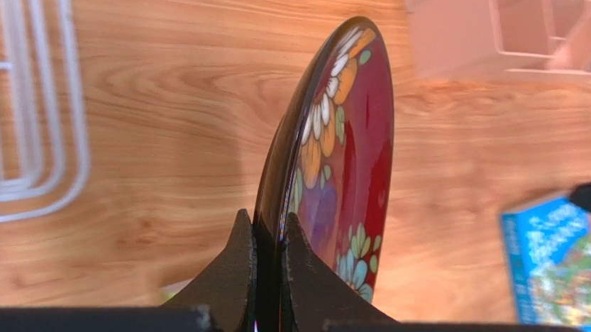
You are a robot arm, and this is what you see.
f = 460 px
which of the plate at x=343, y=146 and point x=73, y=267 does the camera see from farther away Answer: point x=73, y=267
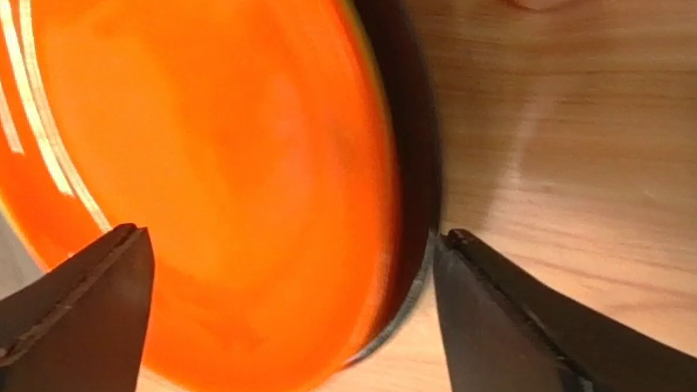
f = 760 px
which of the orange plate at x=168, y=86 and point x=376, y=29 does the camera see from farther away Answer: the orange plate at x=168, y=86
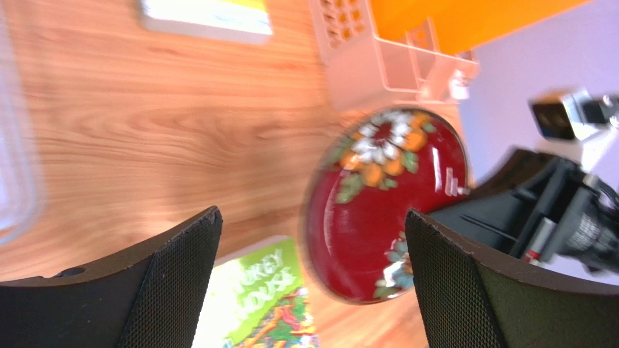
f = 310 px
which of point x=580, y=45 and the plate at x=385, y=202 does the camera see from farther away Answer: point x=580, y=45
